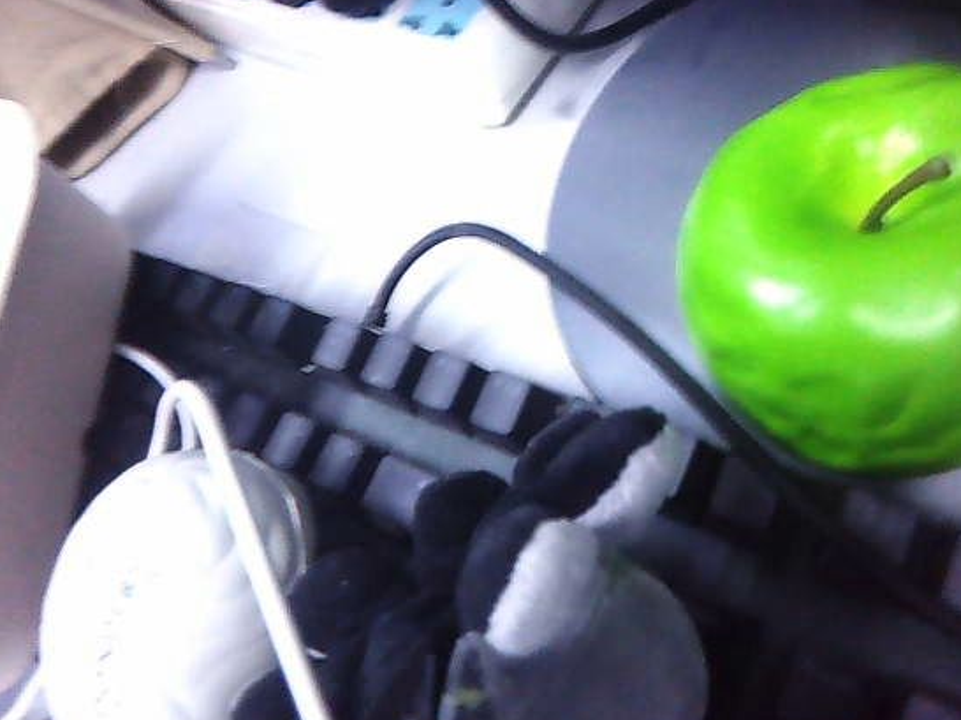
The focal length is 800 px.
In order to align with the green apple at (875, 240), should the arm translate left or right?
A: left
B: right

B

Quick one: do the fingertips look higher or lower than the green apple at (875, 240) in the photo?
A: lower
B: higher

A

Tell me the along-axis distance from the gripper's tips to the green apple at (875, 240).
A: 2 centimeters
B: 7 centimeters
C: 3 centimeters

B

